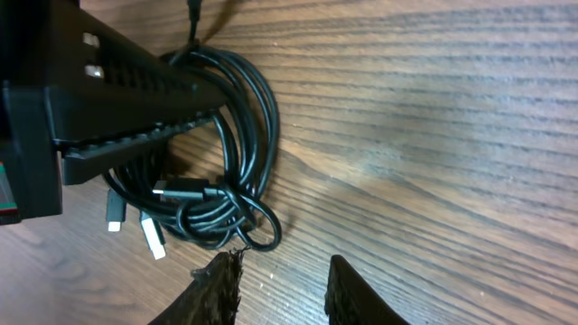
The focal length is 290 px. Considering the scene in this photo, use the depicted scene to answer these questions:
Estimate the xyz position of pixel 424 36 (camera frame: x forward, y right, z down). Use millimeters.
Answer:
(143, 68, -62)

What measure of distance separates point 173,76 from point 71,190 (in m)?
0.199

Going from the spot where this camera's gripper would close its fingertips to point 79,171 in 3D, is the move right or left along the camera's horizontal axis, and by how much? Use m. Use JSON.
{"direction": "left", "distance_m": 0.081}

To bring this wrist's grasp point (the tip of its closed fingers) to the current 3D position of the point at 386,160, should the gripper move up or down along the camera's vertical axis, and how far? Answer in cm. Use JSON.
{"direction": "up", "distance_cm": 3.5}

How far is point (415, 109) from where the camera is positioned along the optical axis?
14.6cm

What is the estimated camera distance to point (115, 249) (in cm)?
24.4

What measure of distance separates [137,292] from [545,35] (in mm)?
303

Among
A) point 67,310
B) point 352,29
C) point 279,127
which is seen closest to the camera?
point 352,29

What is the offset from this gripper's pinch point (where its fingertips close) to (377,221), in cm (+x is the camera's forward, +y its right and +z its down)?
(6.2, 4.9, -0.2)

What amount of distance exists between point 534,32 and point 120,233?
29.4 centimetres

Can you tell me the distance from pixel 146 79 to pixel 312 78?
0.285ft

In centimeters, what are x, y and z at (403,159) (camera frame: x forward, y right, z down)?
(15.0, 6.0, -0.1)

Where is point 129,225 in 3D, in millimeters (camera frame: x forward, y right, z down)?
(236, -127, 52)

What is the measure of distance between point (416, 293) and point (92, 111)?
16.7 cm

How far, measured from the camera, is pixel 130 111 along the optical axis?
11.2cm

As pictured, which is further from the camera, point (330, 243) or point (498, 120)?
point (330, 243)

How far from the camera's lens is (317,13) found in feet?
0.539

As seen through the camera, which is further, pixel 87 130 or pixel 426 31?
pixel 426 31

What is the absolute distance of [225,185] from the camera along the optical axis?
17.0 centimetres

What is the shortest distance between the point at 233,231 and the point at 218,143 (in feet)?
0.193

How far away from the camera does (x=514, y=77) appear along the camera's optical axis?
12.9cm

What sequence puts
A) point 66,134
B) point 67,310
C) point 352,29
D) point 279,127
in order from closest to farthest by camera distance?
1. point 66,134
2. point 352,29
3. point 279,127
4. point 67,310

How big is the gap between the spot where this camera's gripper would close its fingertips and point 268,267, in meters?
0.096

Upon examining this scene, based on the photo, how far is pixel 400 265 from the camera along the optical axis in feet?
0.501

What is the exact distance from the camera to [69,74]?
9.5 centimetres

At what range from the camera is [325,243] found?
169 millimetres

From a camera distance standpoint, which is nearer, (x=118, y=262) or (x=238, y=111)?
(x=238, y=111)
